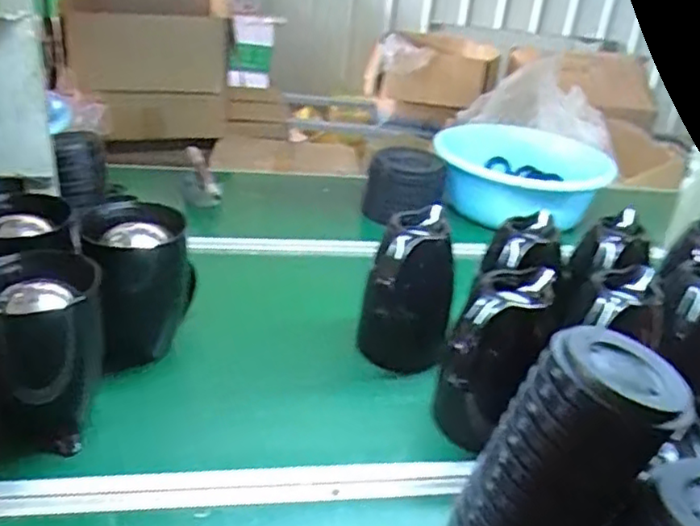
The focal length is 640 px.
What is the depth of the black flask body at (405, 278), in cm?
87.7
